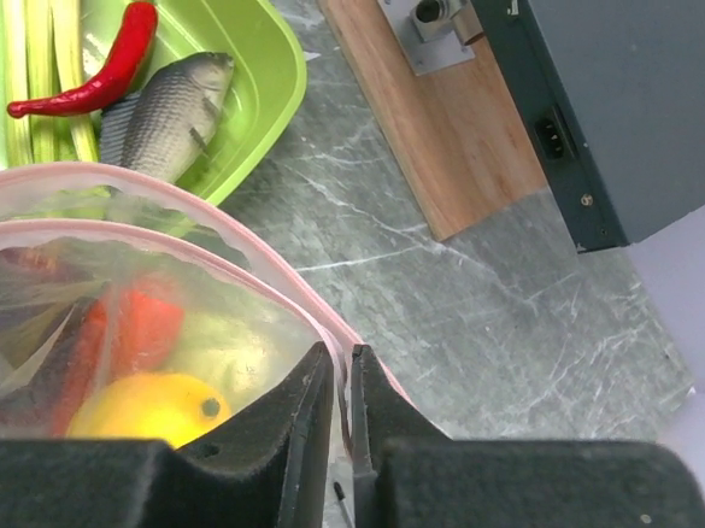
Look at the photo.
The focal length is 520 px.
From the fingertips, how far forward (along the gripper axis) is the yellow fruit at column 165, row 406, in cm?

Looks like 0.7cm.

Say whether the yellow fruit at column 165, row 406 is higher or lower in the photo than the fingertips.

The yellow fruit at column 165, row 406 is lower in the photo.

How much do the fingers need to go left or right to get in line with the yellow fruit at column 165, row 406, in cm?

Maybe 6.6cm to the left.

